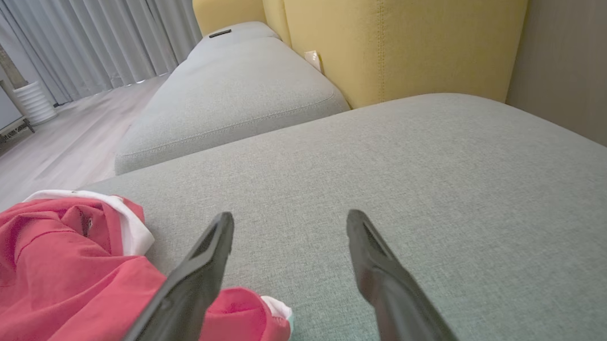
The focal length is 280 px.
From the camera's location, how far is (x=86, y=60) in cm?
319.7

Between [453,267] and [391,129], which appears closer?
[453,267]

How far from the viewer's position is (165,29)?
3249mm

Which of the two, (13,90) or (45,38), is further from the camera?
(45,38)

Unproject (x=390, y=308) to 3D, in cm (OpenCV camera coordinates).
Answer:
(2.2, 3.5, 7.0)

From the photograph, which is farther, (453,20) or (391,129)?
(453,20)

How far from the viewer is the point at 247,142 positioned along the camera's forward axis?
0.421m

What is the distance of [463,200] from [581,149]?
14.8cm

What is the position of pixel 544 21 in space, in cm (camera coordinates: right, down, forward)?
(43.0, -26.7, 53.2)

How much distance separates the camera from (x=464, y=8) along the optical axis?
1.676 feet

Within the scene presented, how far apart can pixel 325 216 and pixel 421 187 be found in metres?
0.091

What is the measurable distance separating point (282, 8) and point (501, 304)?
5.424 feet

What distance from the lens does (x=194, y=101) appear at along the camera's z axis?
27.49 inches

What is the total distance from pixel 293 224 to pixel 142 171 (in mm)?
288

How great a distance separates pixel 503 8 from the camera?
52.4 cm

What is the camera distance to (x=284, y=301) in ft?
0.592

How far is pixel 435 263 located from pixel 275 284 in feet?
0.364

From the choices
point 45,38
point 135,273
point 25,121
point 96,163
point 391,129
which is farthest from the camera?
point 45,38

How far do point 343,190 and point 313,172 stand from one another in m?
0.048

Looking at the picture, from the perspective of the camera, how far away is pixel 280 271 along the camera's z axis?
19.9 cm

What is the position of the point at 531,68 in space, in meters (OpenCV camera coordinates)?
(0.441, -0.197, 0.576)

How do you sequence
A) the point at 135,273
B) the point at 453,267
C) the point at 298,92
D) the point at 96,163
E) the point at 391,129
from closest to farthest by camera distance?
the point at 135,273 < the point at 453,267 < the point at 391,129 < the point at 298,92 < the point at 96,163

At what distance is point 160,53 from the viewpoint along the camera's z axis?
3348 millimetres
